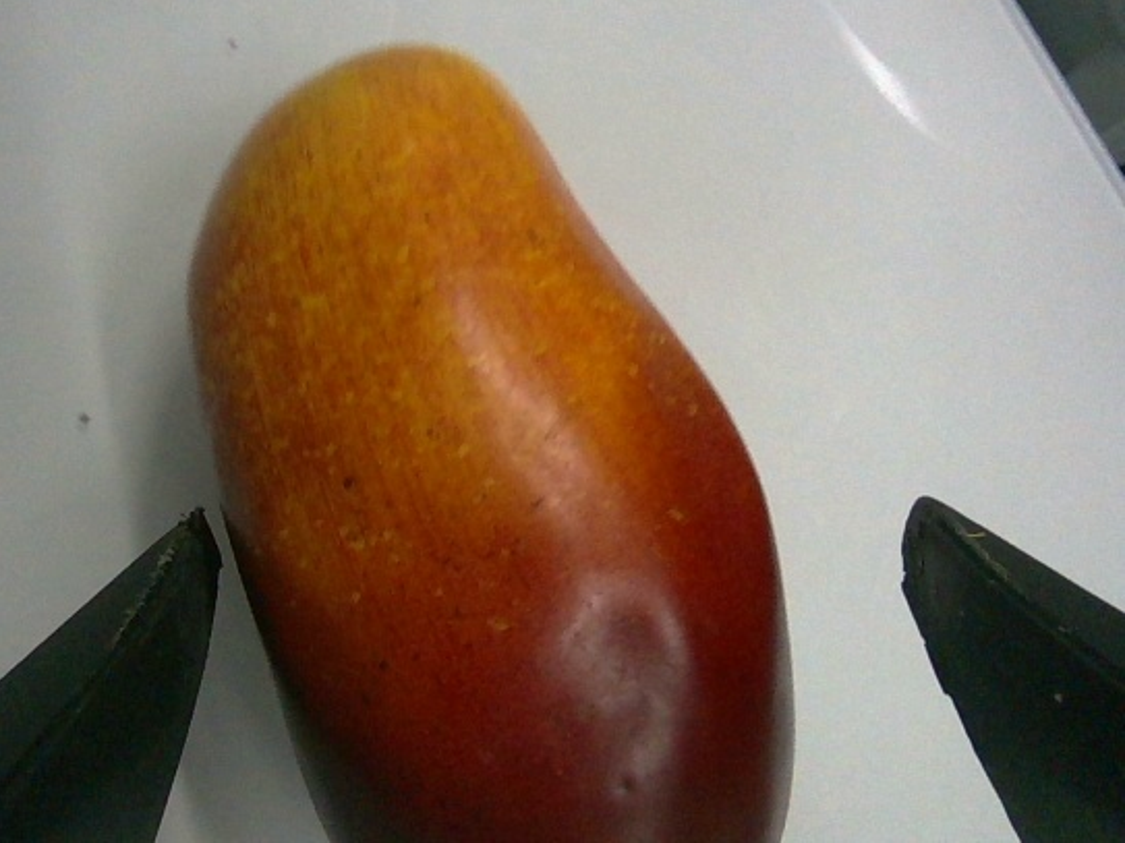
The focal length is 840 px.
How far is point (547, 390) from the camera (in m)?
0.080
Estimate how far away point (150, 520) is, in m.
0.121
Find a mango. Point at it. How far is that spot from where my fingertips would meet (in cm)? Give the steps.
Where the fingertips would meet: at (554, 552), depth ~ 10.0 cm
Mango: at (496, 516), depth ~ 7.5 cm
Ahead = object depth - fingertip depth = 7.5 - 10.0 = -2.5 cm
Right of the fingertips ~ -0.7 cm
Down from the fingertips ~ -0.9 cm
Straight-line distance = sqrt(ahead**2 + right**2 + down**2) = sqrt((-2.5)**2 + (-0.7)**2 + (-0.9)**2) = 2.7 cm
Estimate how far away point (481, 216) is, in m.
0.087
